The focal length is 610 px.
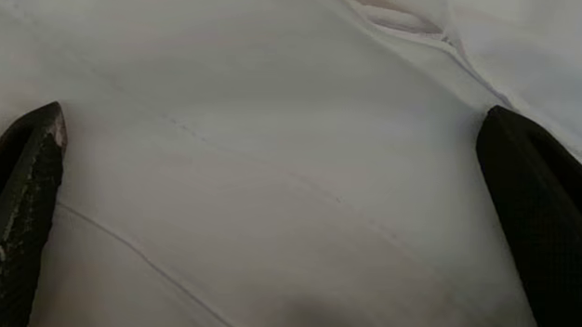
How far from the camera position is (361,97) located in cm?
13.7

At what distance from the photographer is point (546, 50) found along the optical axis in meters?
0.145

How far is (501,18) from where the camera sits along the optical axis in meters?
0.147

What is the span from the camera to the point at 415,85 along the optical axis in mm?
139

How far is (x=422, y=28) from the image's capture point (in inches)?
5.55

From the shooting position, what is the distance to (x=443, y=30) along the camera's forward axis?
14.2cm

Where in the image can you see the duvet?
[218, 1]

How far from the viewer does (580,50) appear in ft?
0.484

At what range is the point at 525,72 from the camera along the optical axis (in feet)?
0.469
